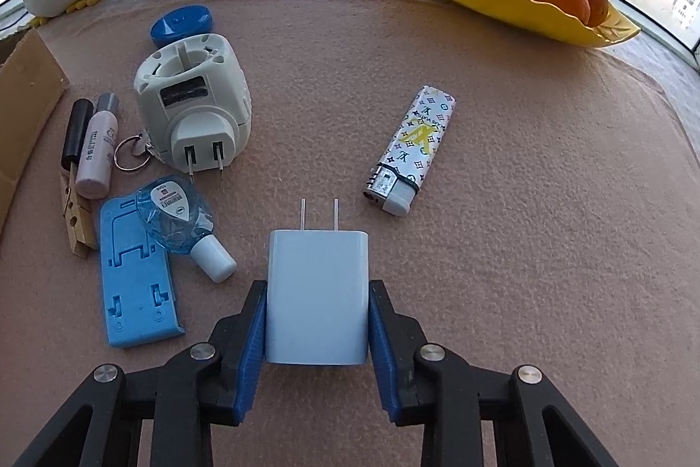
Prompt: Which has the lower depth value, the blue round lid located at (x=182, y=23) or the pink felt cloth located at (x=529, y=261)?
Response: The pink felt cloth is in front.

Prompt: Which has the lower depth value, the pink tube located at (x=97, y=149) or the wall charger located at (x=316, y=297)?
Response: The wall charger is in front.

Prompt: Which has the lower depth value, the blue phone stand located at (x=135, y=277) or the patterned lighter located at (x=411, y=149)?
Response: The blue phone stand is in front.

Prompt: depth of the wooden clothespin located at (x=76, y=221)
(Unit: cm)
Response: About 14.1 cm from the camera.

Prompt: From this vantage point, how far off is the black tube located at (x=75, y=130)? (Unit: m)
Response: 0.161 m from the camera.

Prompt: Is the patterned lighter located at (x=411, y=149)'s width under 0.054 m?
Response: Yep.

